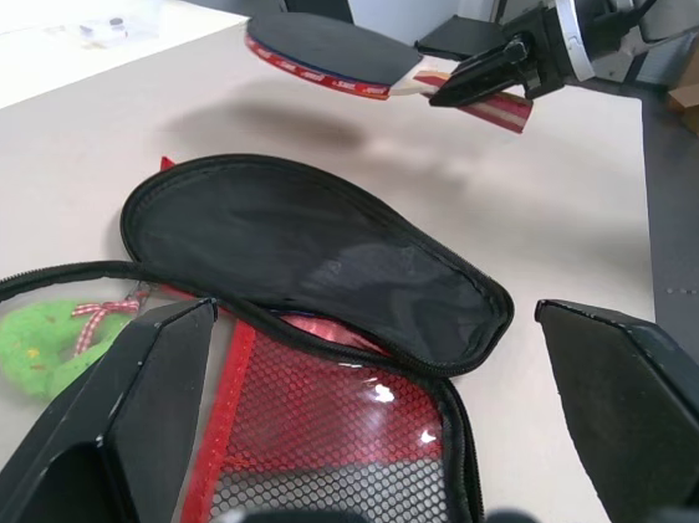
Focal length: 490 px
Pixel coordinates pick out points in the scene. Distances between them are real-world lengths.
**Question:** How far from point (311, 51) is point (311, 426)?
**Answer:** about 12.3 inches

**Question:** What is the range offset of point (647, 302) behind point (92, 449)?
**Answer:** about 10.3 inches

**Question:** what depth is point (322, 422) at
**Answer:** about 8.9 inches

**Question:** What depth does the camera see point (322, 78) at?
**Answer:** about 15.3 inches

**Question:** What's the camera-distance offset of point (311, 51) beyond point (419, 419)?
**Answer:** about 6.8 inches

